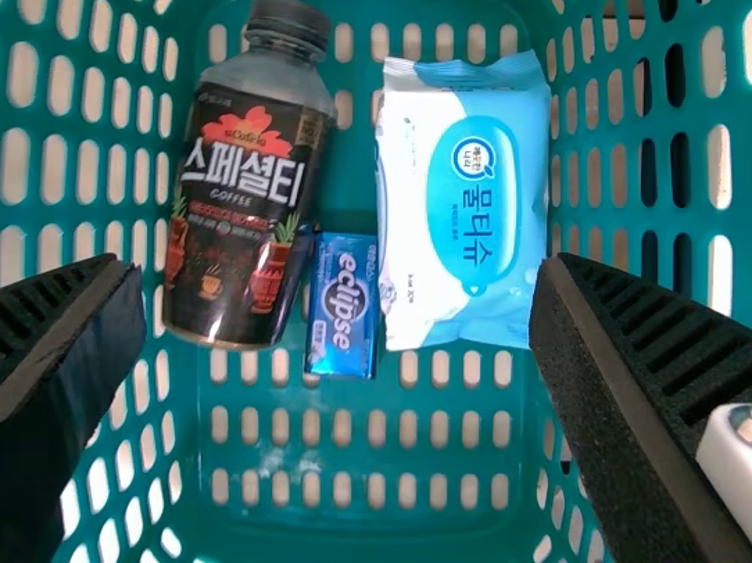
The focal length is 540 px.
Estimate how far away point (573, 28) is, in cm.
25.7
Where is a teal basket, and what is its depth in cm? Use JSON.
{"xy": [83, 11], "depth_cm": 21.6}
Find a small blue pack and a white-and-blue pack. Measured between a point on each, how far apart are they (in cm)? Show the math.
Small blue pack: pixel (344, 312), depth ≈ 28.4 cm
White-and-blue pack: pixel (462, 126), depth ≈ 25.6 cm
Gap in the image plane ≈ 10.9 cm
Depth gap = 28.4 - 25.6 = 2.8 cm
Distance = √(gap in the image plane² + depth gap²) = √(10.9² + 2.8²) = 11.3 cm
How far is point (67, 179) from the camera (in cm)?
20.9
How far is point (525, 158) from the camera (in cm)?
25.6
